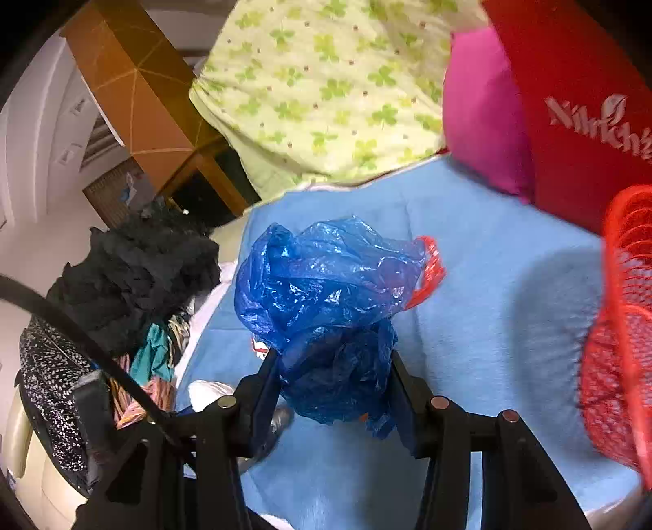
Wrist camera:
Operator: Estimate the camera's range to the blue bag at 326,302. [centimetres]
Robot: 10.6 centimetres
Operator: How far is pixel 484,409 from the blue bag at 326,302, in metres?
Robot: 0.194 metres
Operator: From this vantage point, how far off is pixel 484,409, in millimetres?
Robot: 179 millimetres
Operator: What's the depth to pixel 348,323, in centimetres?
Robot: 10.2 centimetres
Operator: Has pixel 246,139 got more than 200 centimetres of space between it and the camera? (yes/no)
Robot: no
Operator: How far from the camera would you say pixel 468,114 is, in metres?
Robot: 0.338 metres
